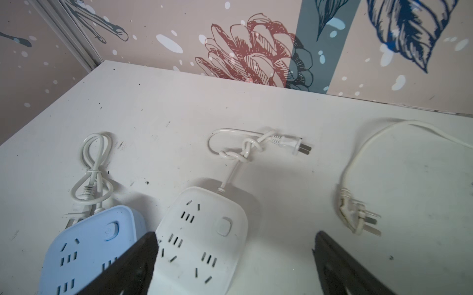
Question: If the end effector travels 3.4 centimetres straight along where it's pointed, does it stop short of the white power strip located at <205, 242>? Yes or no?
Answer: yes

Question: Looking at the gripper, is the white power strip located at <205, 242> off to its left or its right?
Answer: left

